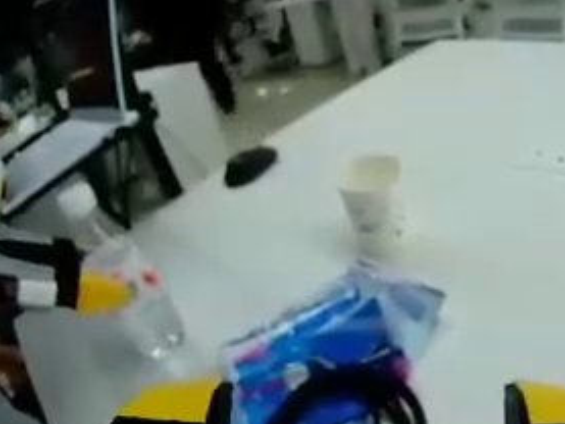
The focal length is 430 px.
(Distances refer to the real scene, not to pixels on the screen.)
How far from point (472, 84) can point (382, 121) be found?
20.9 cm

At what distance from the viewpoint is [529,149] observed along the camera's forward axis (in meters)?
0.49

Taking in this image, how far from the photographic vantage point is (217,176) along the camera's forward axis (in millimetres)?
719

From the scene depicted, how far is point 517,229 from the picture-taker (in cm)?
37.7

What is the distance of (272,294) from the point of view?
424mm

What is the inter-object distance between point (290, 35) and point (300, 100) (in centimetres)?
119.2

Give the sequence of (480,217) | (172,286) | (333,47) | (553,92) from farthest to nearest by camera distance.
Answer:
(333,47) > (553,92) > (172,286) > (480,217)

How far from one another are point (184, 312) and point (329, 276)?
0.518ft

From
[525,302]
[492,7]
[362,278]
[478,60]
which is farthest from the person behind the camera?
[492,7]

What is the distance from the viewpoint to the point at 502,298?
31.7cm

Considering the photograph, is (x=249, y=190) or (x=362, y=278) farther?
(x=249, y=190)

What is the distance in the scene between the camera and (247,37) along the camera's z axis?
434.3 centimetres

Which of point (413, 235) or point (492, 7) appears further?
point (492, 7)

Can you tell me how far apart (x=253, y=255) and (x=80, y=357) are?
0.24 metres

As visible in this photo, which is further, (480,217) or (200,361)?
(480,217)

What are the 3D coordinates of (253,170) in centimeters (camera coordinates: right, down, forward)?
(-4.4, -6.3, 65.6)

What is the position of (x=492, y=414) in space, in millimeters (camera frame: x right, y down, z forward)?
(132, 138, 239)

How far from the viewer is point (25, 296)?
28.6cm

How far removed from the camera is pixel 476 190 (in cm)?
45.3

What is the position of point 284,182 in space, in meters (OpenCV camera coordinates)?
(0.003, -0.042, 0.623)

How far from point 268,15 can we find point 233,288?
4324mm

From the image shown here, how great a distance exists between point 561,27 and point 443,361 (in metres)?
2.38

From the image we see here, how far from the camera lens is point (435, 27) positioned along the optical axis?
2.56m
